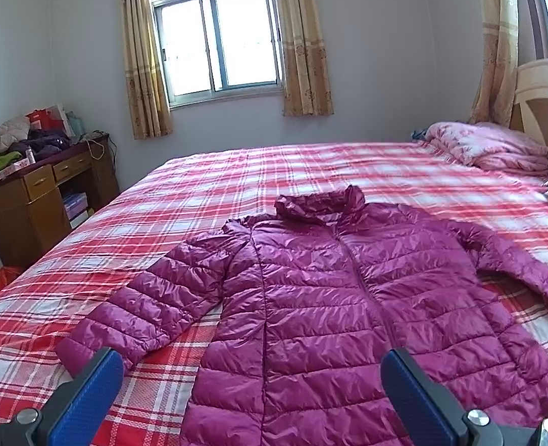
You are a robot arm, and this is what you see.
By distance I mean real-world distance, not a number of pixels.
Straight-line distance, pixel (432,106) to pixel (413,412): 270.1 centimeters.
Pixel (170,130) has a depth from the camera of 236.7 centimeters.
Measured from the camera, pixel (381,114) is 228.7 centimeters away.
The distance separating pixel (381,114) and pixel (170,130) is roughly 168.9 centimeters.
